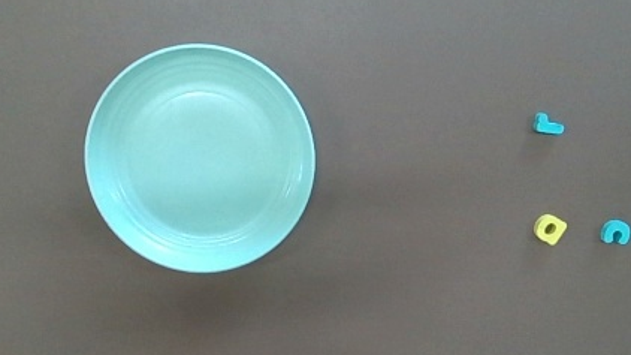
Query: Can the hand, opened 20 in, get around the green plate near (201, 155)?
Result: yes
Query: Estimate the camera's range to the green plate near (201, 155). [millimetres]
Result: 520 mm
